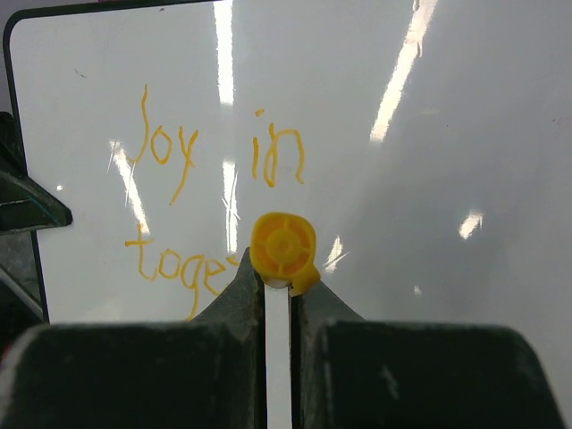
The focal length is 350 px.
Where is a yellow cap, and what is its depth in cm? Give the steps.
Location: (282, 241)
Opposite edges: (250, 257), (315, 250)
Apparent span = sqrt((315 - 250)^2 + (257 - 250)^2) = 65 px
Actual span ≈ 1.3 cm
Depth = focal length * actual span / apparent span = 350 * 1.3 / 65 = 7.0 cm
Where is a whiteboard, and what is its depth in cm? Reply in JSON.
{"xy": [427, 107], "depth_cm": 17.1}
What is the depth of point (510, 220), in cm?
16.9
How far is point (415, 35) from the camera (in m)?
0.166
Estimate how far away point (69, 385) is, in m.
0.030
